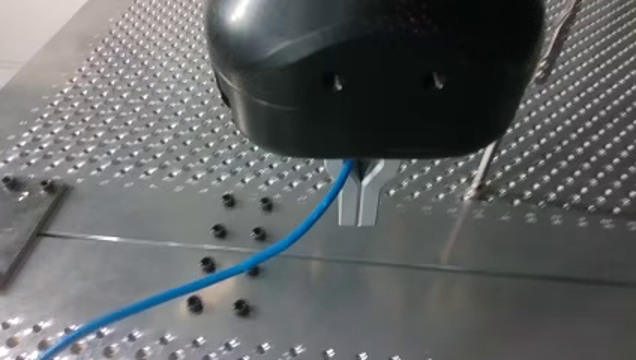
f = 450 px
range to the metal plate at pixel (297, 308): 11.7 in.
